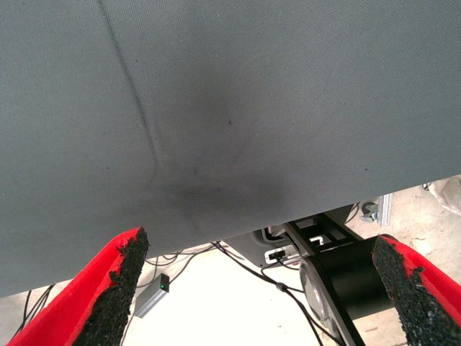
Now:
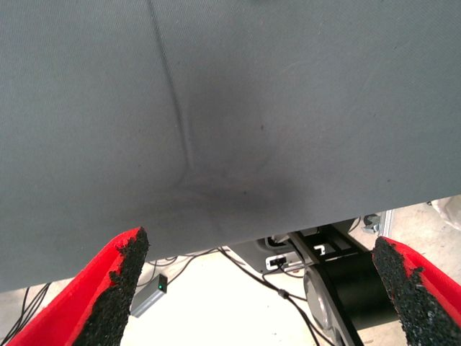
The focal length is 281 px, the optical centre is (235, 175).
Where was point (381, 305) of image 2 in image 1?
[376, 291]
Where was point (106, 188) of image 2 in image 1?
[76, 193]
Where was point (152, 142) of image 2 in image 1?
[118, 143]
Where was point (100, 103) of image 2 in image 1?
[60, 107]
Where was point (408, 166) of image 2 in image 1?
[385, 154]
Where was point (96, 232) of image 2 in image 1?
[71, 237]
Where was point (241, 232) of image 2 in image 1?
[219, 229]
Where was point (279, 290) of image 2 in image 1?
[277, 284]
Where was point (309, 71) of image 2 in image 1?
[273, 62]
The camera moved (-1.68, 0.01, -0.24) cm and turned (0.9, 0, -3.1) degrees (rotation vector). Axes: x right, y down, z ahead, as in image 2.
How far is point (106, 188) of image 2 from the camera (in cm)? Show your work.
Match in image 1: (76, 193)
Lens distortion: small
With the camera's turn undone = (76, 193) rotated by (-0.9, 0, 3.1) degrees = (75, 189)
Parallax in x = 75 - 106 = -31 px
Pixels from centre = 75 - 235 = -160 px
Depth = (focal length · move right - pixels from centre · move ahead) / parallax = (281 · (-1.68) - (-160) · (-0.24)) / (-31) = (-472.08 - 38.4) / (-31) = -510.48 / (-31) = 16.5 cm
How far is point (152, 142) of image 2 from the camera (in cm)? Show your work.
Match in image 1: (118, 143)
Lens distortion: small
With the camera's turn undone = (118, 143) rotated by (-0.9, 0, 3.1) degrees = (120, 141)
Parallax in x = 120 - 152 = -32 px
Pixels from centre = 120 - 235 = -115 px
Depth = (focal length · move right - pixels from centre · move ahead) / parallax = (281 · (-1.68) - (-115) · (-0.24)) / (-32) = (-472.08 - 27.6) / (-32) = -499.68 / (-32) = 15.6 cm
